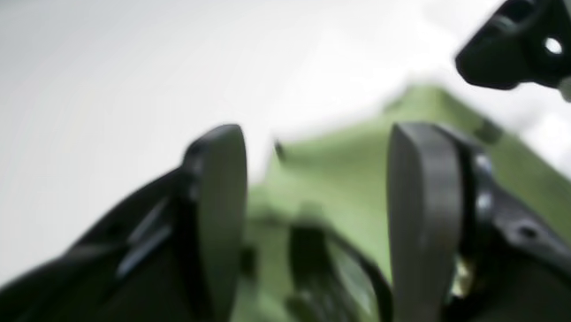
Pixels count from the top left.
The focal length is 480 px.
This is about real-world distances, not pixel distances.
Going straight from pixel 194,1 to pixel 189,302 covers 13.3 in.
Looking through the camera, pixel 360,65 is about 13.7 in away.
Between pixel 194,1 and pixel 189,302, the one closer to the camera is pixel 189,302.
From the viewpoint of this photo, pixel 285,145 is 12.8 in away.
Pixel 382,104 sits 13.0 in from the camera.
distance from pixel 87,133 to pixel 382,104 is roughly 8.1 in
